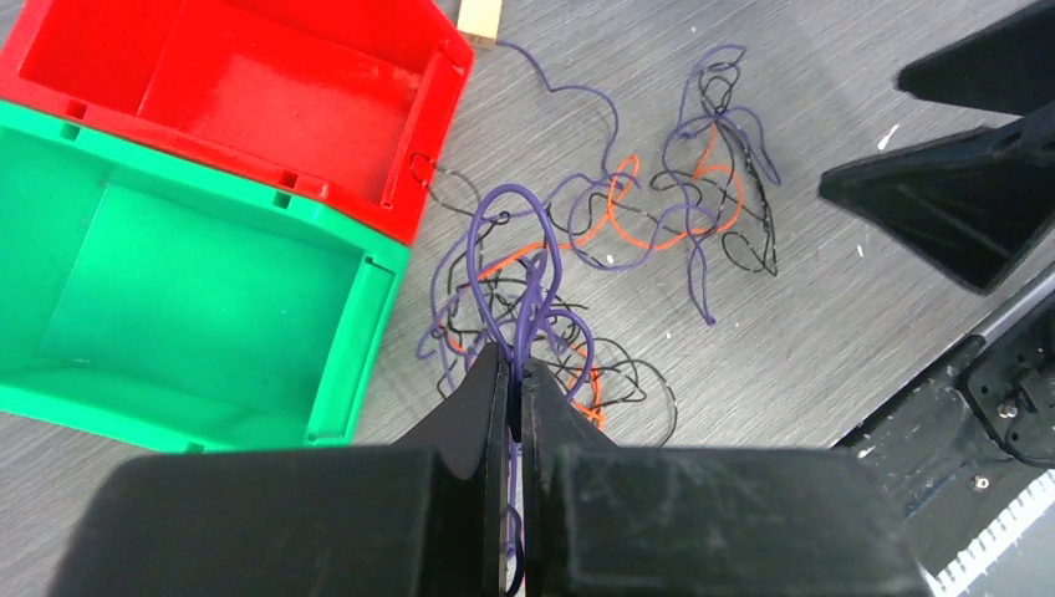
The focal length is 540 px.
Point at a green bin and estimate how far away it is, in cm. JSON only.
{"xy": [199, 289], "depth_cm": 29.8}
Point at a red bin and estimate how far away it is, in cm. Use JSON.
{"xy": [295, 92], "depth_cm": 31.7}
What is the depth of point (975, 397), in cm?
37.7
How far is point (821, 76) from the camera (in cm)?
38.5
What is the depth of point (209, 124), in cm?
30.6
